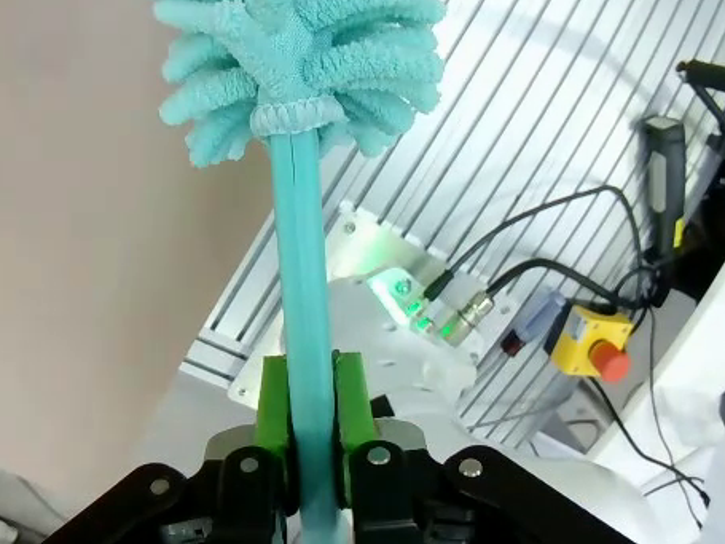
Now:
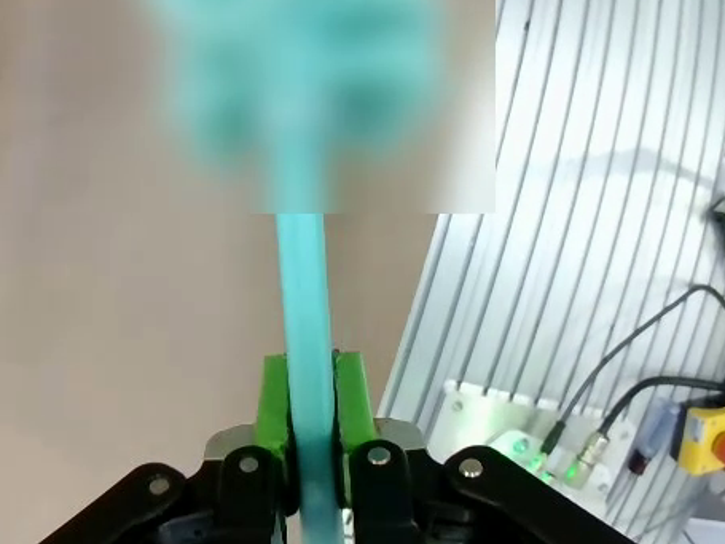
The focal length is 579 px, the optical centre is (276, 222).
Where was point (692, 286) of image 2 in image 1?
[605, 185]
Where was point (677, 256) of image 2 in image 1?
[599, 151]
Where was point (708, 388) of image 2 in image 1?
[596, 292]
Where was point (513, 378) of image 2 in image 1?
[410, 217]
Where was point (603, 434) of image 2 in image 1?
[489, 296]
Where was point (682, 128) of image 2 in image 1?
[636, 35]
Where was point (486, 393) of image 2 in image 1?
[381, 223]
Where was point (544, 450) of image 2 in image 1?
[426, 295]
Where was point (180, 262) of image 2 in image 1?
out of view
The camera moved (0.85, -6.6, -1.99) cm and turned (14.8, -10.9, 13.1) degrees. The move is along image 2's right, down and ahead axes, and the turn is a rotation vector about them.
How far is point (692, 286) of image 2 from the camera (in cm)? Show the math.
In image 1: (605, 185)
Lens distortion: too large to triangulate
Depth by eye: about 51.4 cm
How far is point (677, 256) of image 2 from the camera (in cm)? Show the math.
In image 1: (599, 151)
Lens distortion: too large to triangulate
Depth by eye: about 51.4 cm
